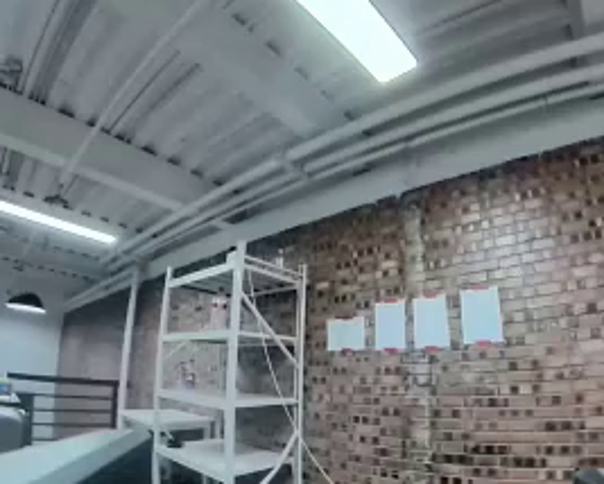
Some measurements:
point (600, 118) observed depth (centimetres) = 141
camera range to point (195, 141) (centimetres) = 277
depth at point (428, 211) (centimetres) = 200
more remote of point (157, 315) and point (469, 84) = point (157, 315)
